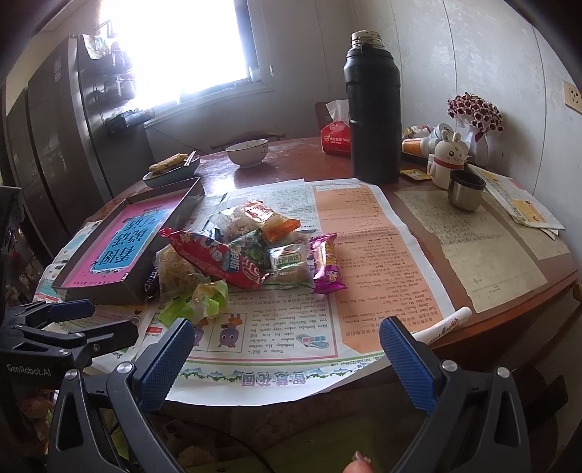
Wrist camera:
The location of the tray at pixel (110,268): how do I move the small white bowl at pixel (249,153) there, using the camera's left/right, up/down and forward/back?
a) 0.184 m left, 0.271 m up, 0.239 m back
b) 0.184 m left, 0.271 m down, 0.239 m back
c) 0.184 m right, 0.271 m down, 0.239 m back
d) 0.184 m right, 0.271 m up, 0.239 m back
b
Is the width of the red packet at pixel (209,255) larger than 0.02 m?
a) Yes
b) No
a
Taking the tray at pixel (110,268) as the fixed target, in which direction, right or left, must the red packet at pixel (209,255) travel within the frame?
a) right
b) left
b
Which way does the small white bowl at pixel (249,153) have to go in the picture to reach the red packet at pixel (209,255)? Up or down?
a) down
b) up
a
